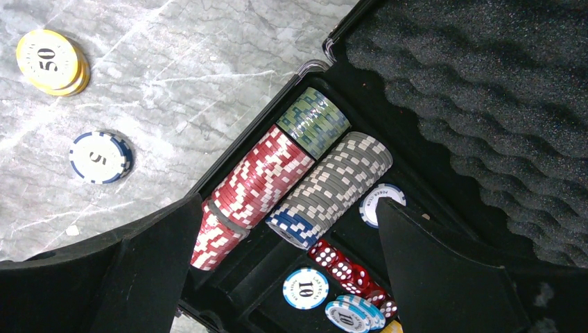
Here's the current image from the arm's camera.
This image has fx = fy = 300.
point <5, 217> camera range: 24 cm
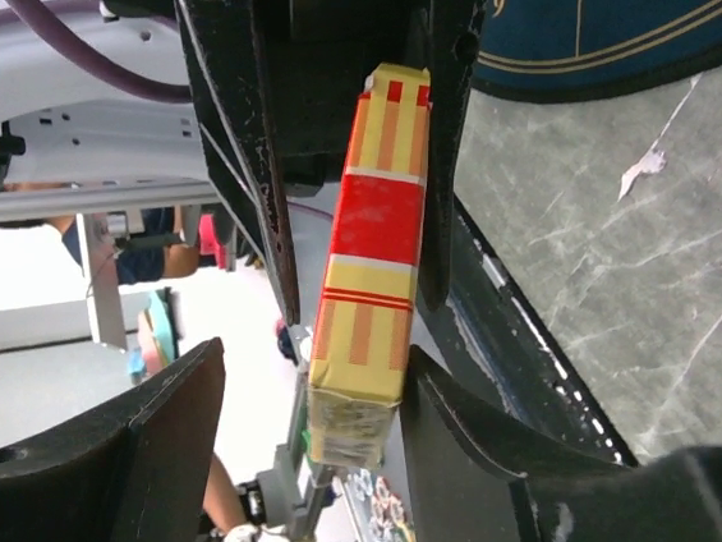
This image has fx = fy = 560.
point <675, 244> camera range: 28 cm
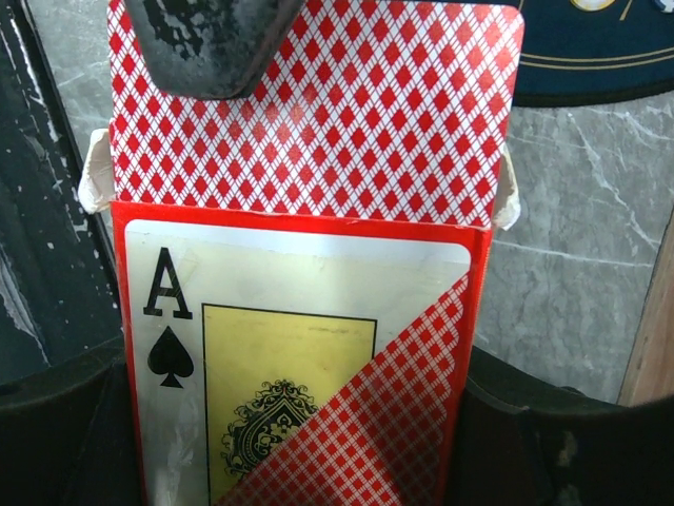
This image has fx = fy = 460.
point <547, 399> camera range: 7 cm
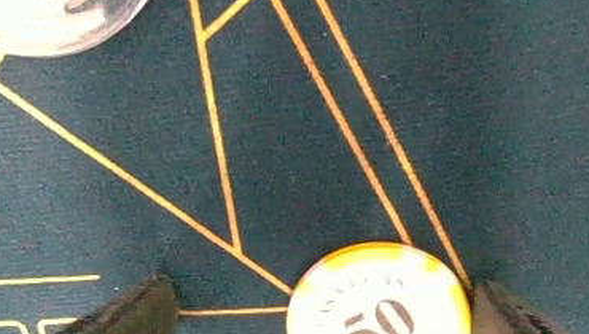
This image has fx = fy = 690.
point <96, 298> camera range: 15 cm
